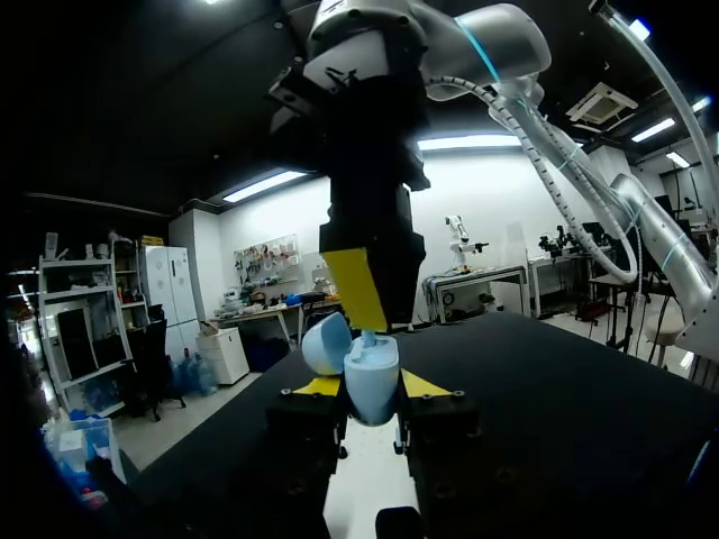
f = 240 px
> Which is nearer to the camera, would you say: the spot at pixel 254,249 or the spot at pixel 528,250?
spot at pixel 528,250
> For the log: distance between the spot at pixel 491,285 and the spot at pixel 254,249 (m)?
3.55
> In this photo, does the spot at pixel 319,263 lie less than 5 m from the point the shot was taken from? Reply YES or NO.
YES
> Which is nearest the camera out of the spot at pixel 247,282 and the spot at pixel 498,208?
spot at pixel 498,208
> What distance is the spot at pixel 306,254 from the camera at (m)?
3.19
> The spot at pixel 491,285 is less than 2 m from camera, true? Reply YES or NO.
NO
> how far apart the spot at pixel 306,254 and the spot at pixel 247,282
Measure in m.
1.10
